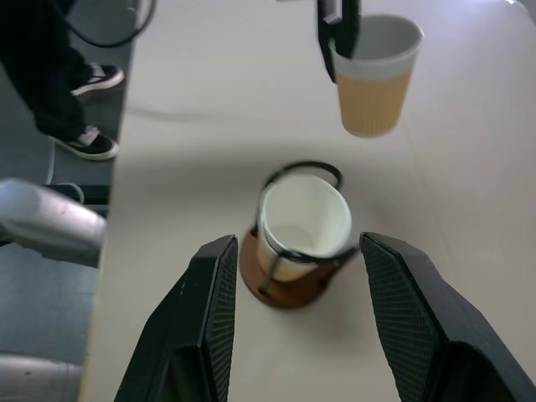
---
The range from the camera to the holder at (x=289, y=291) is 12.9 inches.
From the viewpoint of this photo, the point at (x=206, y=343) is 2.4 inches away.
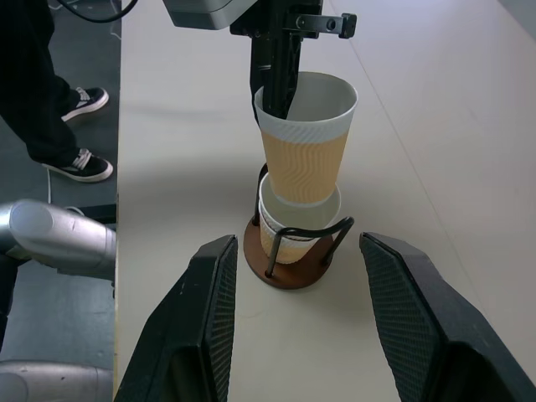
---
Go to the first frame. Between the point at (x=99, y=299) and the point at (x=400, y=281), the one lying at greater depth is the point at (x=99, y=299).
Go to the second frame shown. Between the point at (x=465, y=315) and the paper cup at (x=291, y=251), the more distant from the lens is the paper cup at (x=291, y=251).
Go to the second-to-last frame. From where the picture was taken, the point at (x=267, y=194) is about 11.0 inches away.
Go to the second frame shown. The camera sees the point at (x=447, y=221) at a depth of 16.8 inches.
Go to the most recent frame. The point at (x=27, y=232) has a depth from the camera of 16.2 inches.
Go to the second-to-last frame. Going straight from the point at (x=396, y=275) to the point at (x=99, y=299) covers 12.3 inches.
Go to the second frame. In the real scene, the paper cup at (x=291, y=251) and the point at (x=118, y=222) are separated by 8.2 inches, point to point.
